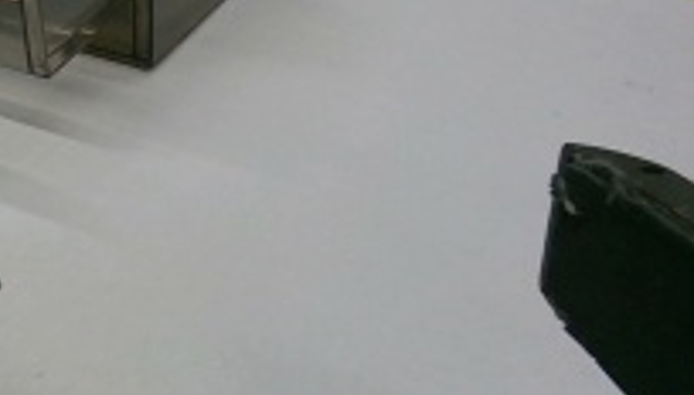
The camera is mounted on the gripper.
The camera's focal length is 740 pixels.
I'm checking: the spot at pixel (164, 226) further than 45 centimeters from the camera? no
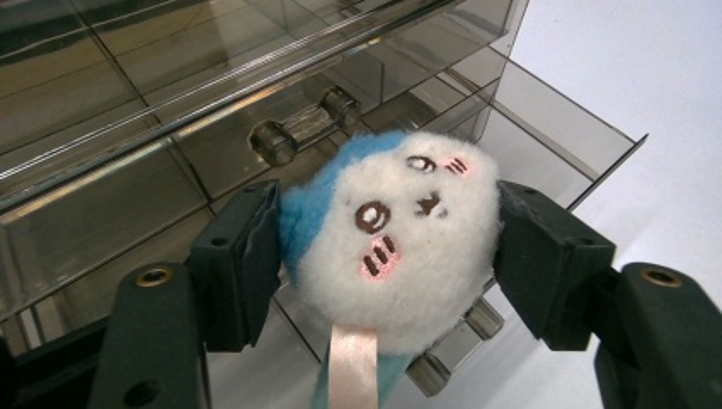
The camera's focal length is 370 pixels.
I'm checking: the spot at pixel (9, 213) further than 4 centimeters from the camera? yes
